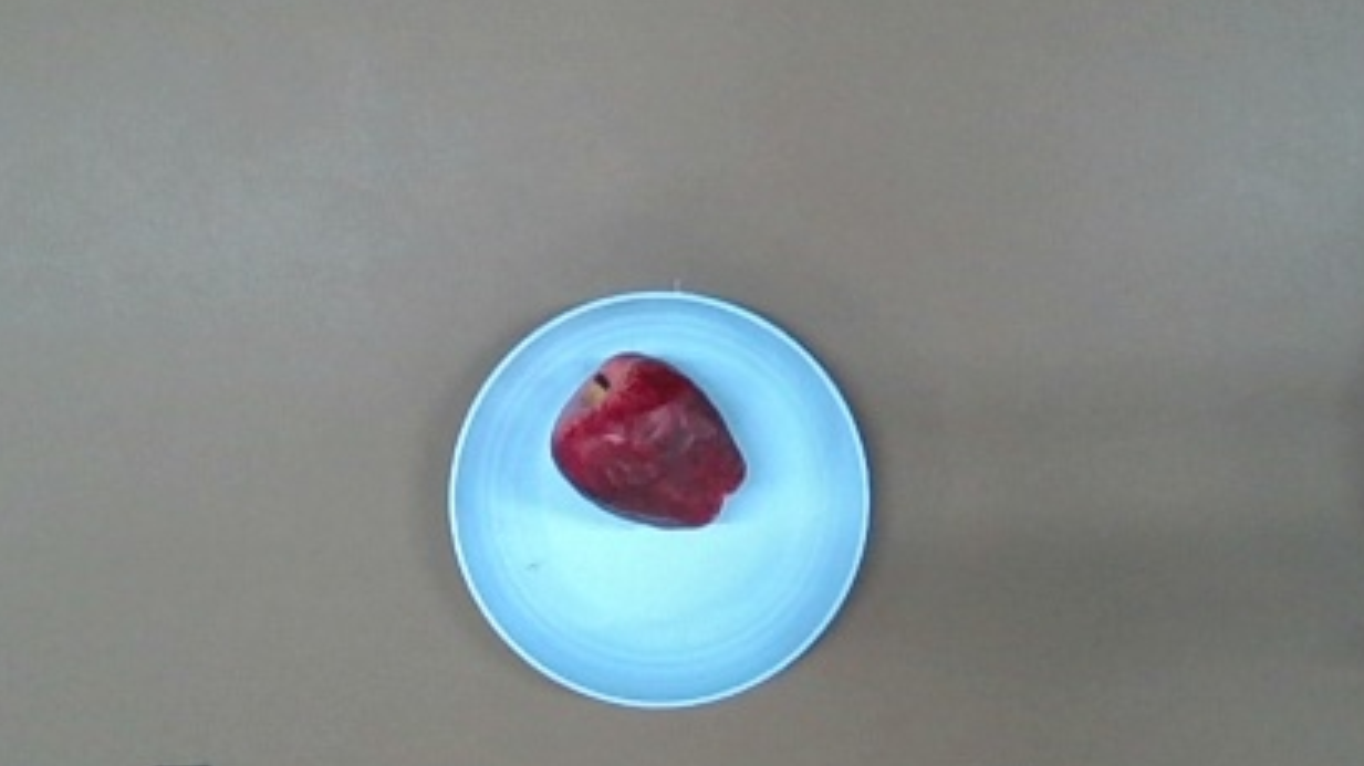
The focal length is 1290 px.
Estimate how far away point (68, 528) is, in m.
0.64
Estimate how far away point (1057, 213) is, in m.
0.63
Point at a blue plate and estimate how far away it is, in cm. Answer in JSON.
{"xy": [635, 615], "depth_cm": 63.8}
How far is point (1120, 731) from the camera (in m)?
0.65
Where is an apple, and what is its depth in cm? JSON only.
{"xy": [642, 442], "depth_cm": 56.8}
